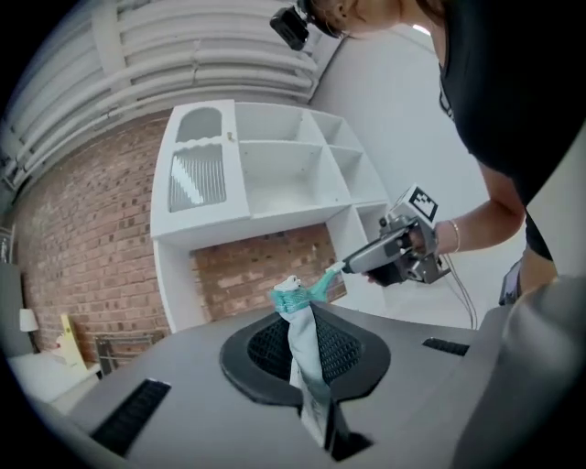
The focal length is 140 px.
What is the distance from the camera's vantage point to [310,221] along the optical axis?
656 millimetres

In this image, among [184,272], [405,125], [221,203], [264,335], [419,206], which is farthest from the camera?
[405,125]

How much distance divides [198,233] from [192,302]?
0.278 metres

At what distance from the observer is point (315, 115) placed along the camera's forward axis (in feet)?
2.269

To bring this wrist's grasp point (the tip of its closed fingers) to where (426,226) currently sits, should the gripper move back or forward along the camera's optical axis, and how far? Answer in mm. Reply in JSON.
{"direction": "forward", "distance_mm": 53}

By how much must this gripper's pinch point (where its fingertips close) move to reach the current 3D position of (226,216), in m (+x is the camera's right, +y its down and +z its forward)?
(-0.208, -0.103, 0.252)

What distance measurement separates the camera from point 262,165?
622mm

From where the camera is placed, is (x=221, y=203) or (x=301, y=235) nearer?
(x=221, y=203)

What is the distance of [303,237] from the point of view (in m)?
0.793

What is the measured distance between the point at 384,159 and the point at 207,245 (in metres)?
1.065

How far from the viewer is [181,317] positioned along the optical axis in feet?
1.008

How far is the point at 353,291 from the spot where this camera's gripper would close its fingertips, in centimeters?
65.0

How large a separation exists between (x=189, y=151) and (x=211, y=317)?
697mm

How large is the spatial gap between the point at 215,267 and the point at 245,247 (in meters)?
0.176

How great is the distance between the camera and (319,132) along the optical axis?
0.630 m

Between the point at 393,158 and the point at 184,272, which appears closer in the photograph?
the point at 184,272

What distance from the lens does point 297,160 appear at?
66.6cm

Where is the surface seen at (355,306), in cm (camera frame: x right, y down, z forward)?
(30.1, 37.8, 65.2)

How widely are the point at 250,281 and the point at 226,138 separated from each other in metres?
0.624

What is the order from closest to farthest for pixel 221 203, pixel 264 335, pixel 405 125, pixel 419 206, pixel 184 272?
pixel 264 335 < pixel 419 206 < pixel 221 203 < pixel 184 272 < pixel 405 125

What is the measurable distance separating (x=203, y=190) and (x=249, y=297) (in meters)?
0.507

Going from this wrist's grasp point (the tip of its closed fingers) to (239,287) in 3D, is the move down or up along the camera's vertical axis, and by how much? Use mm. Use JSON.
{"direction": "down", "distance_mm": 199}

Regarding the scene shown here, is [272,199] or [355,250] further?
[272,199]

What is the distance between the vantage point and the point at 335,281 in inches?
31.21

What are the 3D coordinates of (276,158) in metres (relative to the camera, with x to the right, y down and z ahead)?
(-0.100, -0.361, 0.603)

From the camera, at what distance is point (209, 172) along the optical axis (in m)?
0.381

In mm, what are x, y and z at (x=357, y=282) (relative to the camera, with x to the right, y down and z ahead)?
(282, 230, 613)
